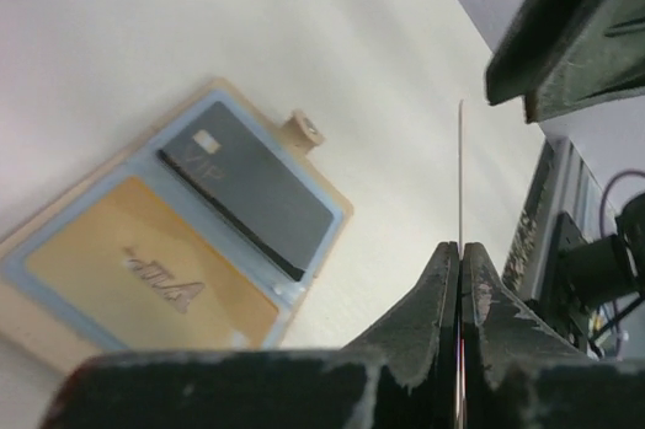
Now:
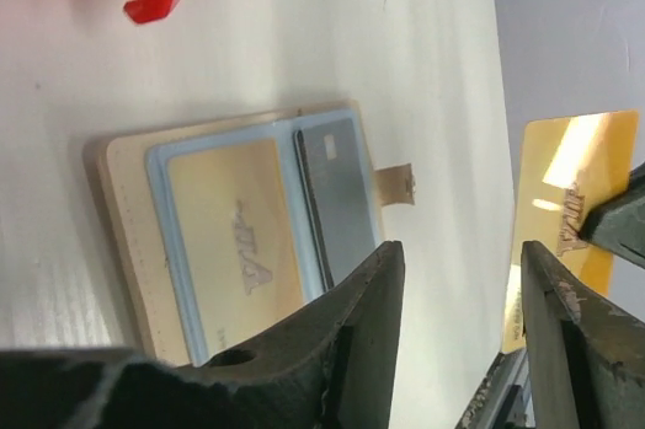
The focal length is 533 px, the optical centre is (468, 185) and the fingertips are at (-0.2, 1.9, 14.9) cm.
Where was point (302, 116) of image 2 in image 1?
[157, 133]
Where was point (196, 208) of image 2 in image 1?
[82, 280]
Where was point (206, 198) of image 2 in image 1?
[84, 266]
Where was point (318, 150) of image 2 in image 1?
[193, 153]
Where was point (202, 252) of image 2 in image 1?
[112, 308]
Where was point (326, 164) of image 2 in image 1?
[211, 159]
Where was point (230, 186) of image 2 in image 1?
[107, 241]
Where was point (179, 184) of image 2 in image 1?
[50, 273]
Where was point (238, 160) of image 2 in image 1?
[102, 216]
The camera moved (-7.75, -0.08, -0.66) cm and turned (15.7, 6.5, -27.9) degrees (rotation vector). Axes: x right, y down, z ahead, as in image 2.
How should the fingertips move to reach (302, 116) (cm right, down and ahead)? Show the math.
Match in image 1: (157, 133)
Lens distortion: small
With the camera's turn undone = (157, 133) rotated by (-15.7, -6.5, 27.9) degrees = (112, 114)
Disparity in x = 112 - 302 = -190 px
Pixels from centre = 112 - 468 = -356 px
Depth = (focal length · move right - pixels from centre · move ahead) / disparity = (533 · (-7.75) - (-356) · (-0.66)) / (-190) = (-4130.75 - 234.96) / (-190) = -4365.71 / (-190) = 23.0 cm
Right of the camera = (x - centre x) · depth / focal length = (302 - 468) · 23.0 / 533 = -7.2 cm
Down from the camera = (y - centre y) · depth / focal length = (116 - 185) · 23.0 / 533 = -3.0 cm
From the fingertips = (right, down, depth) - fingertips = (-7.2, -3.0, 23.0) - (-0.2, 1.9, 14.9) = (-7.0, -4.9, 8.1) cm
Between the fingers? no
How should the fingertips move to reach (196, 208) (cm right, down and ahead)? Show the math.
Match in image 1: (82, 280)
Lens distortion: small
With the camera's turn undone = (82, 280) rotated by (-15.7, -6.5, 27.9) degrees = (-73, 209)
Disparity in x = -73 - 196 = -269 px
Pixels from centre = -73 - 468 = -541 px
Depth = (focal length · move right - pixels from centre · move ahead) / disparity = (533 · (-7.75) - (-541) · (-0.66)) / (-269) = (-4130.75 - 357.06) / (-269) = -4487.81 / (-269) = 16.7 cm
Right of the camera = (x - centre x) · depth / focal length = (196 - 468) · 16.7 / 533 = -8.5 cm
Down from the camera = (y - centre y) · depth / focal length = (208 - 185) · 16.7 / 533 = 0.7 cm
From the fingertips = (right, down, depth) - fingertips = (-8.5, 0.7, 16.7) - (-0.2, 1.9, 14.9) = (-8.3, -1.2, 1.8) cm
Between the fingers? no
